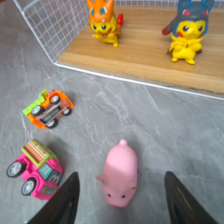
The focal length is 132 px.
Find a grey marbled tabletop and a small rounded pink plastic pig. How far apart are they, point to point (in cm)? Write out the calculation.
Grey marbled tabletop: pixel (202, 152), depth ≈ 13.1 cm
Small rounded pink plastic pig: pixel (120, 165), depth ≈ 10.8 cm
Offset across the image ≈ 8.2 cm
Depth offset = 13.1 − 10.8 = 2.3 cm
Total distance = √(offset across the image² + depth offset²) = √(8.2² + 2.3²) = 8.5 cm
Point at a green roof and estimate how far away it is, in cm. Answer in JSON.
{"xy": [39, 152], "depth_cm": 12.8}
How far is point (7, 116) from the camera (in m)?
0.189
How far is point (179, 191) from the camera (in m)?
0.072
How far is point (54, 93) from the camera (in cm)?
16.2
